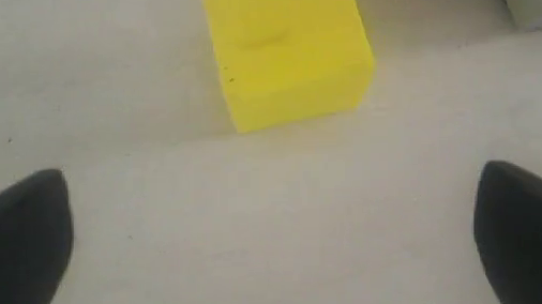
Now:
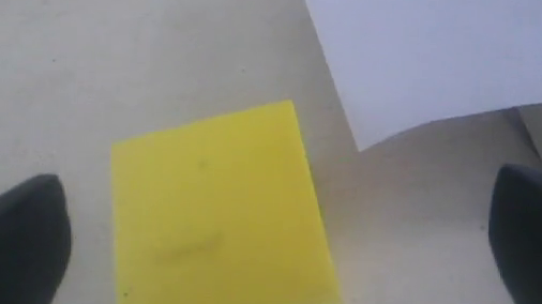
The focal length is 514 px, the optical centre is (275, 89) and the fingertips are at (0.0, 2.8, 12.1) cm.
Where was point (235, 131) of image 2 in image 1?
out of view
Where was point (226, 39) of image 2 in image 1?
out of view
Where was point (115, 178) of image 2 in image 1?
out of view
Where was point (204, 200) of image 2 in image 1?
[274, 9]
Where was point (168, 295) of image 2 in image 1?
[256, 68]
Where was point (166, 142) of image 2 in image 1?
out of view
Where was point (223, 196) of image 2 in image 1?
[288, 6]
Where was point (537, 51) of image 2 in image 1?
out of view
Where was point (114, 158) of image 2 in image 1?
out of view
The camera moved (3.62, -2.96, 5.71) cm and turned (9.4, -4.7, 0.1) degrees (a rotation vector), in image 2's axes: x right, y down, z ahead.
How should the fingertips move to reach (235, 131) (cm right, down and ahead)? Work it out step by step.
Same point in image 1: out of view, so can't triangulate
Estimated depth ~ 15.4 cm
Right of the camera = (x - centre x) * depth / focal length = (235 - 275) * 15.4 / 514 = -1.2 cm
Down from the camera = (y - centre y) * depth / focal length = (131 - 89) * 15.4 / 514 = 1.3 cm
From the fingertips = (right, down, depth) - fingertips = (-1.2, 1.3, 15.4) - (0.0, 2.8, 12.1) = (-1.2, -1.5, 3.3) cm
Between the fingers? no
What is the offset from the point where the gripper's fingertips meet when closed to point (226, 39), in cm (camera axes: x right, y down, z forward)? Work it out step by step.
Same point in image 1: out of view, so can't triangulate
Estimated depth ~ 24.7 cm
Right of the camera = (x - centre x) * depth / focal length = (226 - 275) * 24.7 / 514 = -2.4 cm
Down from the camera = (y - centre y) * depth / focal length = (39 - 89) * 24.7 / 514 = -2.4 cm
From the fingertips = (right, down, depth) - fingertips = (-2.4, -2.4, 24.7) - (0.0, 2.8, 12.1) = (-2.4, -5.2, 12.6) cm
Between the fingers? no
